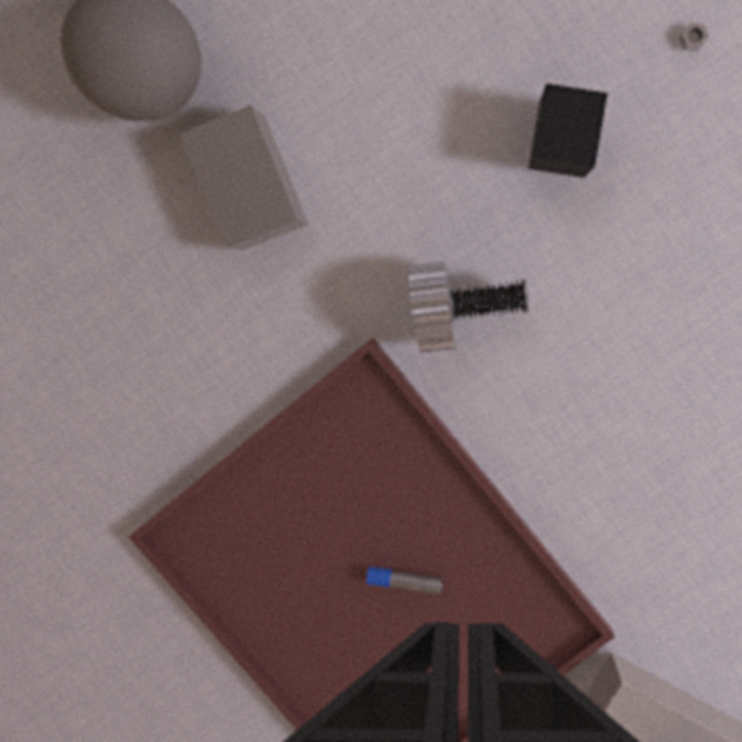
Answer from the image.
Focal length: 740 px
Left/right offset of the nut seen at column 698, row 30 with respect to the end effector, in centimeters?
12.8 cm to the right.
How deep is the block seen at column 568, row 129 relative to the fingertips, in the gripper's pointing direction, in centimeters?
~30.1 cm.
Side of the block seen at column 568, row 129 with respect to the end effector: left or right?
Right.
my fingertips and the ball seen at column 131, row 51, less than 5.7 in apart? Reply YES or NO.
NO.
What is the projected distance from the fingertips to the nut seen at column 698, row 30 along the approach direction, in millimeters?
~338 mm.
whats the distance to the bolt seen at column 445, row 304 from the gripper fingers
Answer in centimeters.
~29.4 cm.
